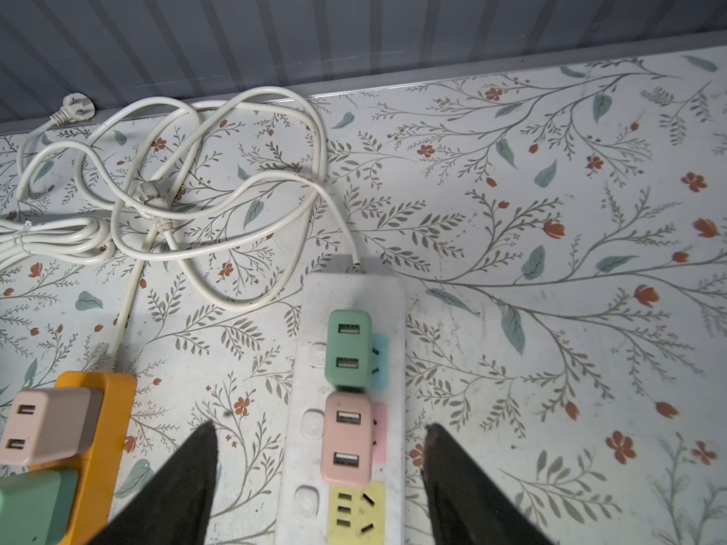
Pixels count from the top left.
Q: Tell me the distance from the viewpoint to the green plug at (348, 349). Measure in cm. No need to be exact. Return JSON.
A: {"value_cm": 17}
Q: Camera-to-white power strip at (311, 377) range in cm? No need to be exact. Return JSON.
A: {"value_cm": 21}
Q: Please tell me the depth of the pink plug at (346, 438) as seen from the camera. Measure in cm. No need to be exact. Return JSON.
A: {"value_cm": 16}
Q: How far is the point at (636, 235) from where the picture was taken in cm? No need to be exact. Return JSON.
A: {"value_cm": 28}
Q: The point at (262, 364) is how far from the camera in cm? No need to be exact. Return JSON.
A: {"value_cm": 25}
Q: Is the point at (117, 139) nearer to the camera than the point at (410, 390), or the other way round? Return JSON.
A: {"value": "point at (410, 390)"}
